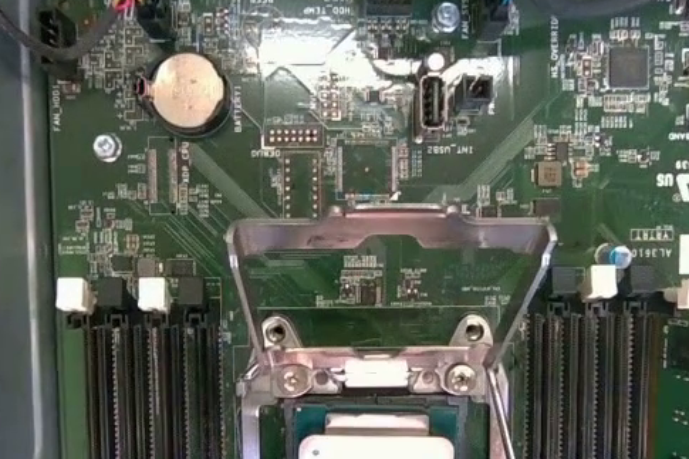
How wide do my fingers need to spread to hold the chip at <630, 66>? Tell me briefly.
Around 1.1 centimetres across.

